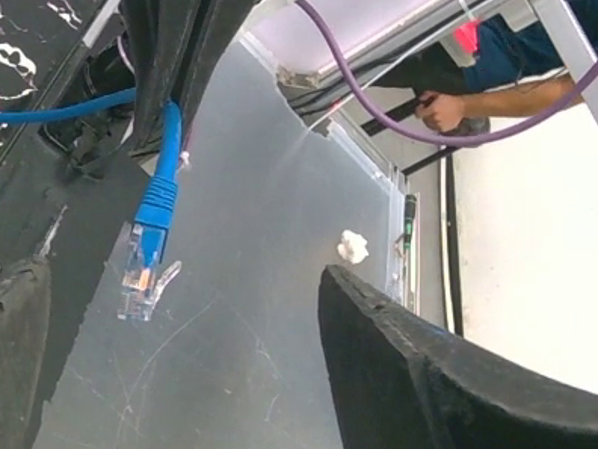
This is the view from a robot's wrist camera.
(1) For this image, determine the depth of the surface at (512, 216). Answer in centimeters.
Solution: 301.8
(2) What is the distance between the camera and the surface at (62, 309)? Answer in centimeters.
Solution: 47.9
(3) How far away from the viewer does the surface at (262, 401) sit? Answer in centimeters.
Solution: 62.8
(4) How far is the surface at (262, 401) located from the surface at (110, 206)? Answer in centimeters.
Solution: 23.4
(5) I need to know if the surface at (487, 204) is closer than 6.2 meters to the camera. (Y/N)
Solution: Y.
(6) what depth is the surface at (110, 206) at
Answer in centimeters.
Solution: 56.1
